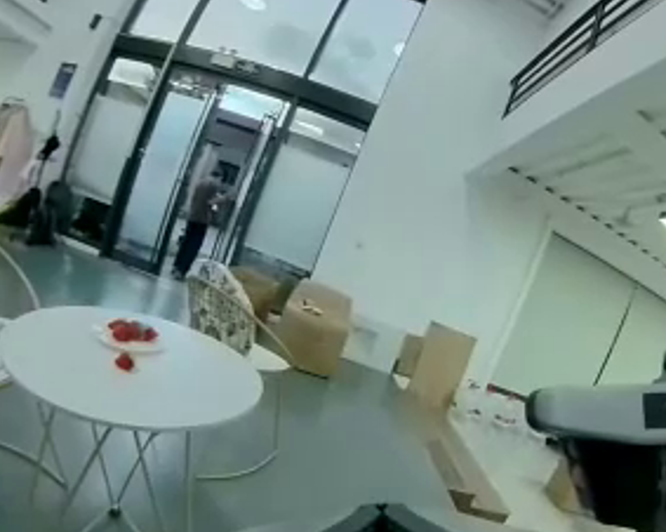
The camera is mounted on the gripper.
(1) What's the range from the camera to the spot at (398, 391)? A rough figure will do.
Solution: approximately 336 cm
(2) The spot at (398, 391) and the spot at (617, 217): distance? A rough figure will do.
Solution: approximately 312 cm
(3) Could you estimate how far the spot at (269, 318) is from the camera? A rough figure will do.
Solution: approximately 326 cm
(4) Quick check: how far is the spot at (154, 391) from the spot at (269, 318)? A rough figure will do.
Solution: approximately 277 cm
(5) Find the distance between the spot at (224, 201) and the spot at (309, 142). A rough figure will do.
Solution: approximately 117 cm
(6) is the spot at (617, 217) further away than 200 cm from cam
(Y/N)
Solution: Y
